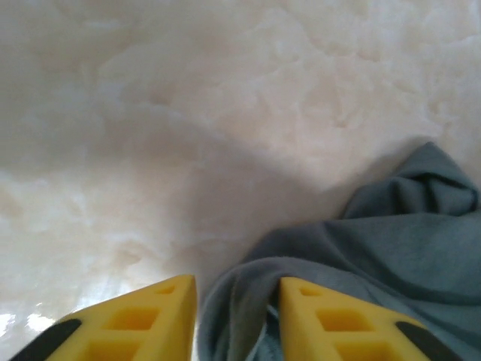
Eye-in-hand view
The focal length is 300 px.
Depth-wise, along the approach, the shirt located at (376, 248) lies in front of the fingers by 59 mm.
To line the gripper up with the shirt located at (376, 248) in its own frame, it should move 75 mm to the right and 30 mm down.
